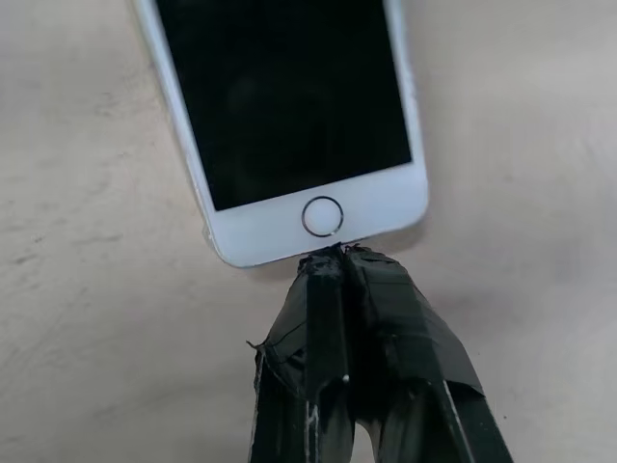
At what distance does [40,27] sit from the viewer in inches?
3.81

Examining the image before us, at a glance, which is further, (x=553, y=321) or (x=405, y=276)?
(x=553, y=321)

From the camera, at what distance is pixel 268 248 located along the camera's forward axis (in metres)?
0.10

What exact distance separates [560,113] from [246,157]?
0.10 m

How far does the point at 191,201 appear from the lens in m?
0.10

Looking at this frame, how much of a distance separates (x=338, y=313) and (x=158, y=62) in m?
0.07

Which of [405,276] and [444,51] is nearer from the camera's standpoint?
[405,276]

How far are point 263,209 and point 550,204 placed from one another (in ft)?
0.29

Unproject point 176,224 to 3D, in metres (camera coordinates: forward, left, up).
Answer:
(0.103, 0.034, 0.002)

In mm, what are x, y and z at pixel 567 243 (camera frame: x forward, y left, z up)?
(116, -81, -4)

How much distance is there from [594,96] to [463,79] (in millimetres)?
43

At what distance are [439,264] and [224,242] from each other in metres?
0.06

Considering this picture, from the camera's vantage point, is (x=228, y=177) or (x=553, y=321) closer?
(x=228, y=177)

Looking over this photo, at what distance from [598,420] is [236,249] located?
122 millimetres

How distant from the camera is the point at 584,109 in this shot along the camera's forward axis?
4.59 inches

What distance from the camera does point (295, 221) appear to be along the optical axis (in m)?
0.10

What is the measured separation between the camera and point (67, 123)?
0.323ft

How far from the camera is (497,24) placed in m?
0.11

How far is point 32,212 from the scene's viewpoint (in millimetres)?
98

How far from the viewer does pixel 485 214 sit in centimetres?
11.3

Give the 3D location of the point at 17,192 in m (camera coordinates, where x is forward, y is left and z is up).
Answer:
(0.097, 0.074, 0.010)
